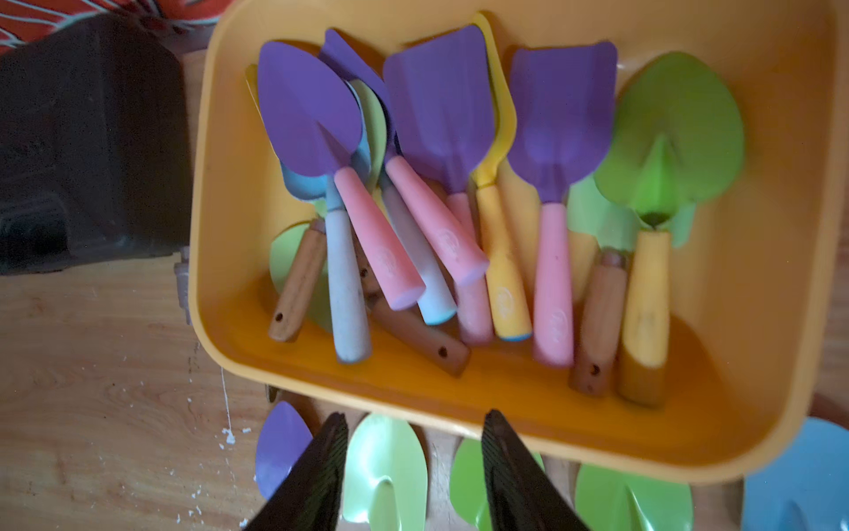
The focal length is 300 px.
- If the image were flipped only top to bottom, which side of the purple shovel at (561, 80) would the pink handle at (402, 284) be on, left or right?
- Left
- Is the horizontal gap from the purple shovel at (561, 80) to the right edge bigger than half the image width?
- No
